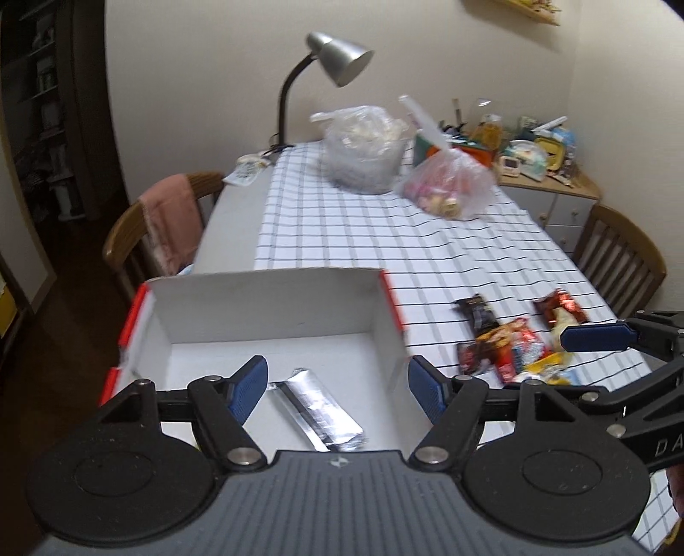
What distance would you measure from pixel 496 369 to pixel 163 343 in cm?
42.7

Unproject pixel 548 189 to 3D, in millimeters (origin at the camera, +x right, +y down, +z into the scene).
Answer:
(733, -330, 905)

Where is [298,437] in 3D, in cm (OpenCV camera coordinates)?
(-4.2, 16.1, 30.8)

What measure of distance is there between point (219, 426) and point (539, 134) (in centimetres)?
137.7

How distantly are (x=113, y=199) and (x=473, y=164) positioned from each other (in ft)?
9.166

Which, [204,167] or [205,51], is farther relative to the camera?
[204,167]

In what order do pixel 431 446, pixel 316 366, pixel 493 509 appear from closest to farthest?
1. pixel 493 509
2. pixel 431 446
3. pixel 316 366

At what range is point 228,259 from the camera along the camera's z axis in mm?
529

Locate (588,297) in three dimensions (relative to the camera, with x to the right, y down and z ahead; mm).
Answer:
(508, 27, 504)

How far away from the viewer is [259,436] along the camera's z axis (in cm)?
30.6

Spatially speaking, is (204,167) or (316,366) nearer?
(316,366)

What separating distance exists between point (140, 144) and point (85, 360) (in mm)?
989

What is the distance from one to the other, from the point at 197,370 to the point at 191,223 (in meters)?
0.541

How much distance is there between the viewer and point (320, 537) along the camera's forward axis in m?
0.039

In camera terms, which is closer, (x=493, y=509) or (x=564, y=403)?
(x=493, y=509)

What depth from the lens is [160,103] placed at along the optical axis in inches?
32.74

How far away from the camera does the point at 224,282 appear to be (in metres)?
0.339

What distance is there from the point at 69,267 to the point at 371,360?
224.4cm

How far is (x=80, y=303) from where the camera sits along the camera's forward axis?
53.85 inches

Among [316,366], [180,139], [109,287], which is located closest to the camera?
[316,366]

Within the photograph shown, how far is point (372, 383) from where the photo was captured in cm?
36.4

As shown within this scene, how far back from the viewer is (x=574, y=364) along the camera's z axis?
382 mm

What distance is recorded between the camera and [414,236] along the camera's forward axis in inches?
24.32
